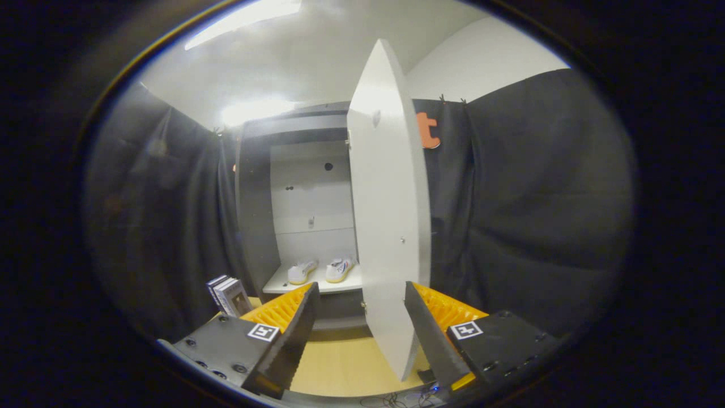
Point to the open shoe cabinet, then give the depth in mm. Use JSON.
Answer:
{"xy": [255, 226], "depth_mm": 528}

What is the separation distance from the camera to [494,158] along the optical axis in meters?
0.772

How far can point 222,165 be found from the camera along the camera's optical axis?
851 millimetres

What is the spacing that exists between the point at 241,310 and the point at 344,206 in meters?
0.762

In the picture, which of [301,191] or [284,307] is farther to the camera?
[301,191]

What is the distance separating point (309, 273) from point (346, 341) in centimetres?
35.6

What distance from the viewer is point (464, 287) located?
94.8 cm

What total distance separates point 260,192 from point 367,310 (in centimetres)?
60.1

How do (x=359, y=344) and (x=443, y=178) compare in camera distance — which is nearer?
(x=359, y=344)

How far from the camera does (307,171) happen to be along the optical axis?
0.759m

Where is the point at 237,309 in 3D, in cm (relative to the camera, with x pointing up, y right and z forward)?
(-50.4, -58.3, 55.6)

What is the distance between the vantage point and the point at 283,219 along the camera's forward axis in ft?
2.410

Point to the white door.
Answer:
(389, 226)

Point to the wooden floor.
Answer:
(345, 368)

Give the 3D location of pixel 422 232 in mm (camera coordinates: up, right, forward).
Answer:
(-23, 55, 177)

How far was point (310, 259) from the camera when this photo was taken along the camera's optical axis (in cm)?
73.0

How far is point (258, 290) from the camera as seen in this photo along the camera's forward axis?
44.6 centimetres

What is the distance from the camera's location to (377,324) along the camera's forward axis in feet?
1.329

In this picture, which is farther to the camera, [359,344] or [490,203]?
[490,203]

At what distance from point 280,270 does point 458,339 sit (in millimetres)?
739
